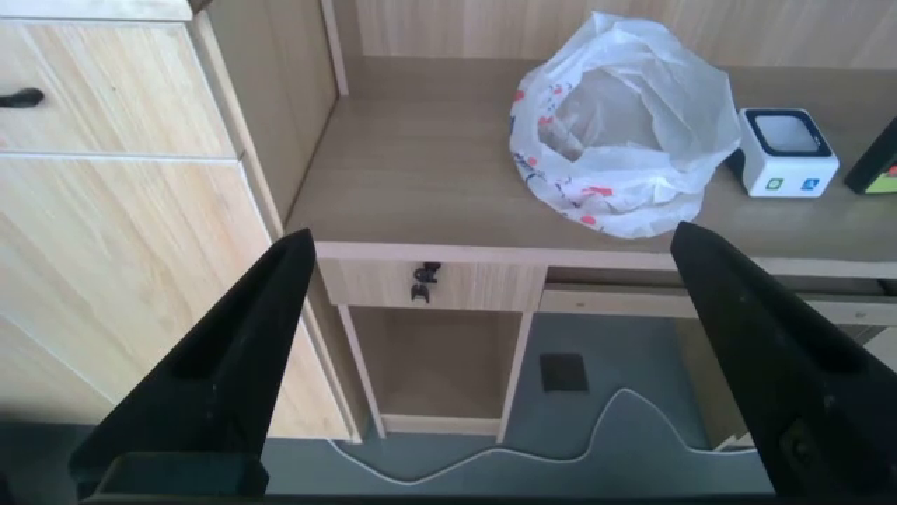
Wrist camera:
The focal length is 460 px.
(1) Could you tell me whether the open white plastic shopping bag at (x=625, y=119) would fit into a gap 38 centimeters wide? Answer yes or no.
Solution: yes
(2) What's the range from the camera to the white barcode scanner at (x=788, y=150)? Report lengths in cm. Number only.
Solution: 57
